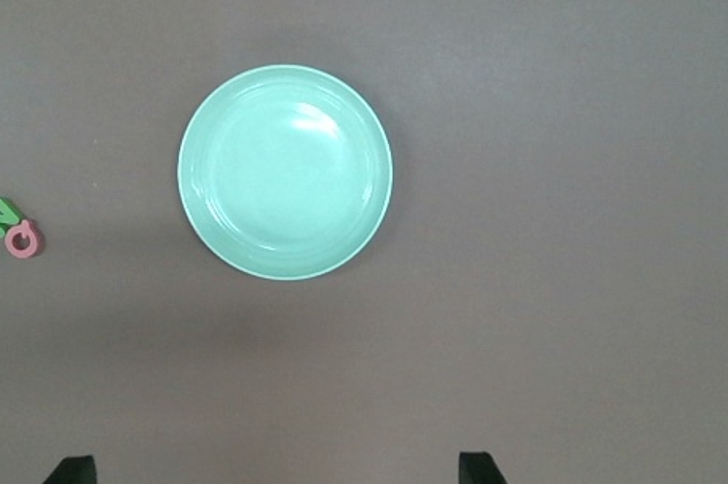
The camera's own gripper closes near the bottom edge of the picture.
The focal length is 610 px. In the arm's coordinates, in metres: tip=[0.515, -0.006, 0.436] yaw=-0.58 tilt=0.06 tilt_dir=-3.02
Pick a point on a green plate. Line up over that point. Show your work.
Green plate: pixel (285, 160)
Spot straight below the gripper: (324, 235)
Error right in the picture ≈ -0.036 m
Error up in the picture ≈ 0.072 m
Picture right, in the arm's axes = (cos(yaw), sin(yaw)) = (cos(-0.58), sin(-0.58)) = (0.836, -0.548)
Picture up, in the arm's axes = (-sin(yaw), cos(yaw)) = (0.548, 0.836)
Move = error right · picture right + error up · picture up = -0.036 · (0.836, -0.548) + 0.072 · (0.548, 0.836) = (0.009, 0.080) m
New position = tip + move = (0.515, -0.006) + (0.009, 0.080) = (0.524, 0.074) m
Distance to move = √(0.009² + 0.080²) = 0.081 m
Lined up before the move (within 0.02 m)? 0.081 ≥ 0.02, so no
